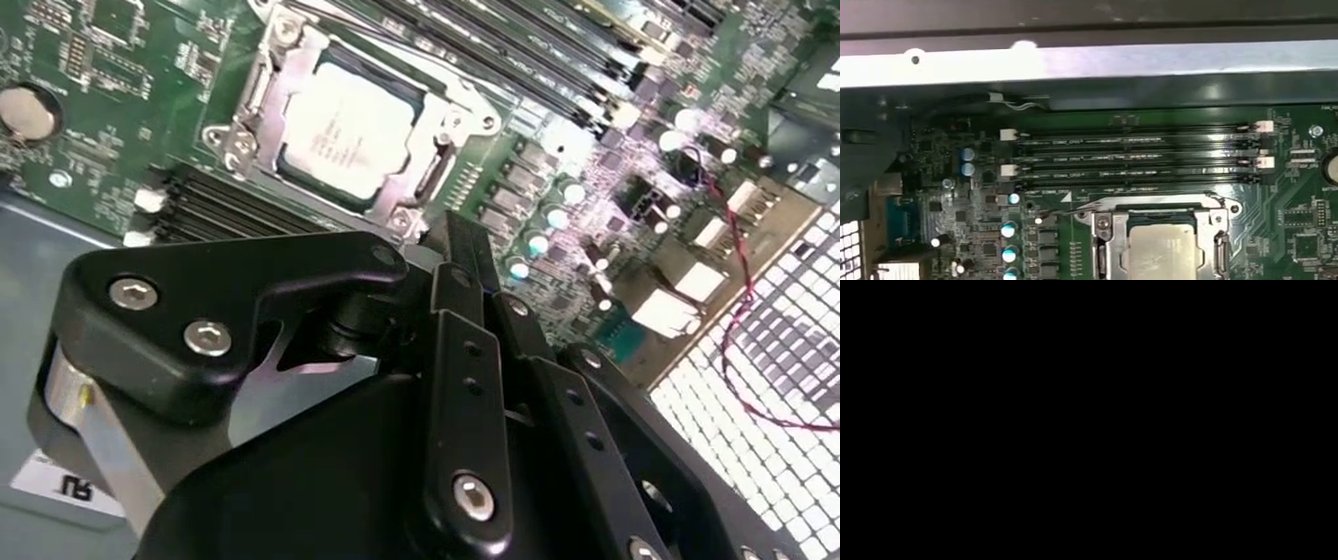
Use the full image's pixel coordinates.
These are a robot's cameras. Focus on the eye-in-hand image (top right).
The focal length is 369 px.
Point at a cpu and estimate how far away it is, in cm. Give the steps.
Pixel: (1160, 254)
Opposite edges: (1127, 261), (1198, 261)
Size in the image = 1198 - 1127 = 71 px
True size ~ 4.3 cm
Depth = focal length * true size / size in the image = 369 * 4.3 / 71 = 22.3 cm
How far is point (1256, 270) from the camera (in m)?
0.23
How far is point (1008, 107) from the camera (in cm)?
22.0
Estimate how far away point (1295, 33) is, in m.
0.08
